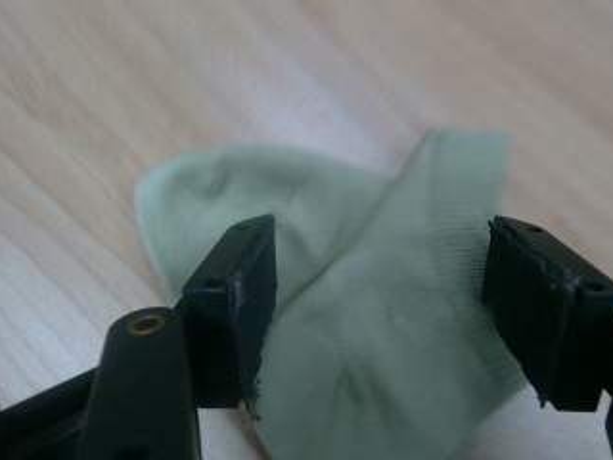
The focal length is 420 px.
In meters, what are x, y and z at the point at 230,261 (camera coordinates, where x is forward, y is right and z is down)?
(0.076, -0.013, 0.006)

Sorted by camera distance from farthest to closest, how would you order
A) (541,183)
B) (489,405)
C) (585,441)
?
(541,183)
(585,441)
(489,405)

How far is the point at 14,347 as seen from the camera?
0.371ft

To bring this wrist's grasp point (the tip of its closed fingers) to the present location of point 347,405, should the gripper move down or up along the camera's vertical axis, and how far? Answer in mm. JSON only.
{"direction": "down", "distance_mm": 35}

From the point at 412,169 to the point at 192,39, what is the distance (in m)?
0.090

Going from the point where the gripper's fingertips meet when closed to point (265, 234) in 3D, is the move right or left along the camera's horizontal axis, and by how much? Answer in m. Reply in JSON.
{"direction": "left", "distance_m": 0.026}

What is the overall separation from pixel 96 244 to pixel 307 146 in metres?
0.067

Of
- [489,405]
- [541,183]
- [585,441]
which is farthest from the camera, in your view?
[541,183]

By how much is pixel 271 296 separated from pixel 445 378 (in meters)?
0.045

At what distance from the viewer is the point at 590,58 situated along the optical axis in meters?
0.145

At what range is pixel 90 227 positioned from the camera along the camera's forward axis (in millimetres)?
123

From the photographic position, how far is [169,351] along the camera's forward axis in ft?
0.197

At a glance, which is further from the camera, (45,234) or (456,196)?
(45,234)

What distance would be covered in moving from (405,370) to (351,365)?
1.3cm

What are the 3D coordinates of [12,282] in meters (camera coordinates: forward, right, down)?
(0.118, -0.079, 0.014)

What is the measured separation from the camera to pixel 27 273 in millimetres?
119

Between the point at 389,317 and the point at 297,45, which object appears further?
the point at 297,45

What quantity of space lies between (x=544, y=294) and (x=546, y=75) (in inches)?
4.28

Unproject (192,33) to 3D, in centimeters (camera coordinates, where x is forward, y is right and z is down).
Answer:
(14.5, -3.9, -6.7)

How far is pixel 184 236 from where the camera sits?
101 millimetres

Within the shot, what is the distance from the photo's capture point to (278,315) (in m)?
0.094

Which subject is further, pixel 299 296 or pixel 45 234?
pixel 45 234

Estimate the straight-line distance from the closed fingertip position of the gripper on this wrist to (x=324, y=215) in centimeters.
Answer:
1.7

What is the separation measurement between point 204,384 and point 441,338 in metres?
0.054

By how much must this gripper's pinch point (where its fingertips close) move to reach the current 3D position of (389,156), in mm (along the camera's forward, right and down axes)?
(20, 9, -30)

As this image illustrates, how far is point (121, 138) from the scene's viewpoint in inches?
5.20

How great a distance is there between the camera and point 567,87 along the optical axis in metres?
0.141
